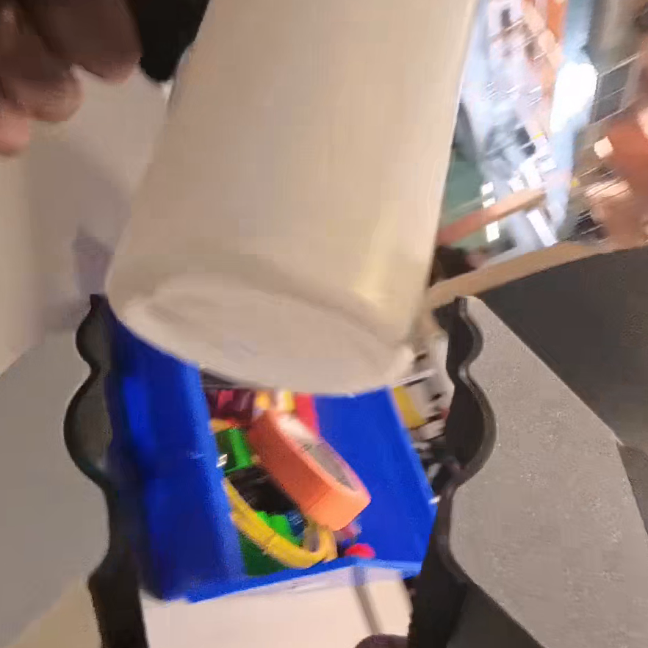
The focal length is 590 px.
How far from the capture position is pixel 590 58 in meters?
4.242

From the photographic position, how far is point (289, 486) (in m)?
0.370

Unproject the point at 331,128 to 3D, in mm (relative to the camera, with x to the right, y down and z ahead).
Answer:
(1, -37, 115)

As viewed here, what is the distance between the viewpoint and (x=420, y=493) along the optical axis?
1.692 ft

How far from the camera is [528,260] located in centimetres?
74.6

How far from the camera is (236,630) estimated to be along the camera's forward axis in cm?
32.6

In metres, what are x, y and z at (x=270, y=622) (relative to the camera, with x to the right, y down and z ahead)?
(-0.035, 0.193, 0.368)

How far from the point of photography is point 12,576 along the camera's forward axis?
0.065 meters

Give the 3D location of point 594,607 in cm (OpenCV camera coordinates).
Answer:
(3.1, 3.3, 6.8)

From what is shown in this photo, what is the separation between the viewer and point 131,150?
498 millimetres

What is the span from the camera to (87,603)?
0.065 meters

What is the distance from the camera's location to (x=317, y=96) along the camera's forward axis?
11.7cm

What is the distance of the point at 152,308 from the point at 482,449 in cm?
6.7
